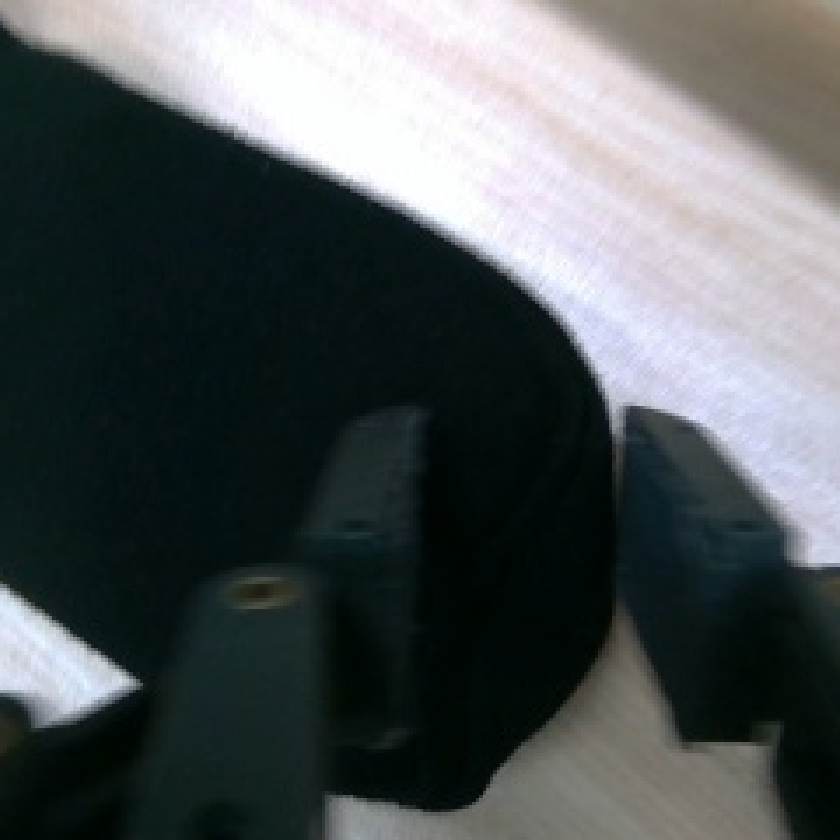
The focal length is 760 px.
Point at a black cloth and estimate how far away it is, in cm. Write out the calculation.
Pixel: (64, 316)
Endpoints: (11, 585), (255, 152)
Size in the image = sqrt((255 - 11)^2 + (585 - 152)^2) = 497 px
Physical size ≈ 7.5 cm
Distance = focal length * physical size / size in the image = 760 * 7.5 / 497 = 11.5 cm
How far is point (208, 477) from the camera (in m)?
0.11
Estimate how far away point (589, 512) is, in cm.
9.7
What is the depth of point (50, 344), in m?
0.11
